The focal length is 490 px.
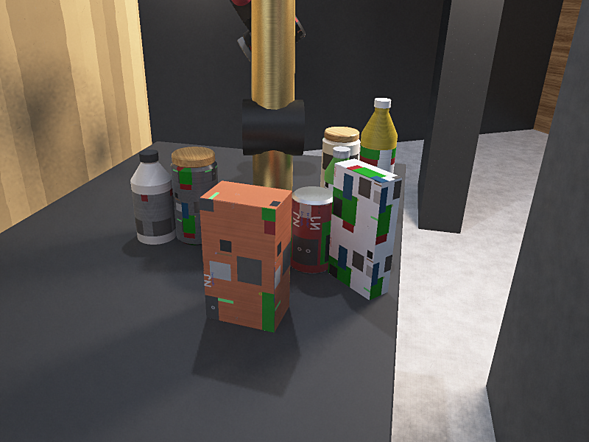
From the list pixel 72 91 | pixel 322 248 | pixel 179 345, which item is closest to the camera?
pixel 179 345

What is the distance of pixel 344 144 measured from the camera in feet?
3.201

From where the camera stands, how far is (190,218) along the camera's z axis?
0.805 m

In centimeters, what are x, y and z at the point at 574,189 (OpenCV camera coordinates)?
(54.0, -6.0, 95.5)

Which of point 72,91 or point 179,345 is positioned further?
point 72,91

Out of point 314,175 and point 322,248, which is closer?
point 322,248

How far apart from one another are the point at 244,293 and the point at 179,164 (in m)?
0.265

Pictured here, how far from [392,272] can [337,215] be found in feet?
0.459

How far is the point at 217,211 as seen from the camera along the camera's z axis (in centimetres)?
58.0

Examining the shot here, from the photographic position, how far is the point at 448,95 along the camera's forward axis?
2.165 m

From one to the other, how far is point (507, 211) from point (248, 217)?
244.1 cm

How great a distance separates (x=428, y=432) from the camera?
1329mm

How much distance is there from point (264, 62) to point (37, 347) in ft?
1.713

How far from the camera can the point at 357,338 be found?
0.623m

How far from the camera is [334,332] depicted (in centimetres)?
63.2

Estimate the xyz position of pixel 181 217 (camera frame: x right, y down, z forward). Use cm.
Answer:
(-18.5, -0.5, 81.1)

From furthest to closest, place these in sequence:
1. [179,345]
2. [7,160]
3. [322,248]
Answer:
[7,160], [322,248], [179,345]

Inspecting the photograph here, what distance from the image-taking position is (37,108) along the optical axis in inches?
37.11

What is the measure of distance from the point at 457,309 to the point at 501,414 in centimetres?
59.1

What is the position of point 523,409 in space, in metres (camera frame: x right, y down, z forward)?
(0.513, 0.424, 1.111)

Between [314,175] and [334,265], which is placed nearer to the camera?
[334,265]

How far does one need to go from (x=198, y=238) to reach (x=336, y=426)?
0.421 meters

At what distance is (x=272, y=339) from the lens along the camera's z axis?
2.025 ft
